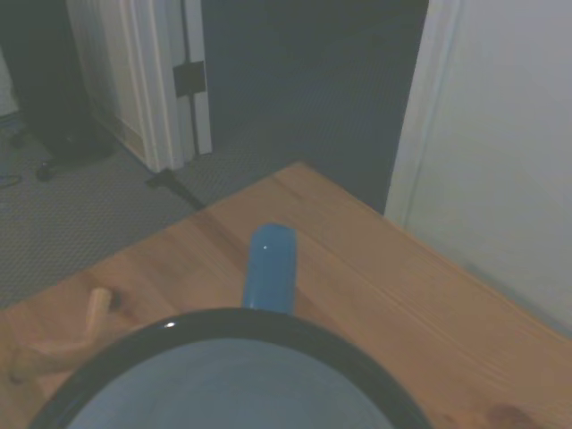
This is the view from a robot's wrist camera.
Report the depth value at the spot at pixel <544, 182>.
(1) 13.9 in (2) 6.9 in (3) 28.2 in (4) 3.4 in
(3) 28.2 in
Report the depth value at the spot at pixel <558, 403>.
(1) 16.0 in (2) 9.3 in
(1) 16.0 in
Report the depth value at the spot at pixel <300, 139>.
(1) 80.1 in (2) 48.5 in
(1) 80.1 in
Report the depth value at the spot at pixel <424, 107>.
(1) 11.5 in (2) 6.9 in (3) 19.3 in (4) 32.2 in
(4) 32.2 in
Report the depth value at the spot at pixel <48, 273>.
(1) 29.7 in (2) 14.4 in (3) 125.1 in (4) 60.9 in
(4) 60.9 in
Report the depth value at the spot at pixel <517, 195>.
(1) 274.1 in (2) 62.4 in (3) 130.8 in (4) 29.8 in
(4) 29.8 in
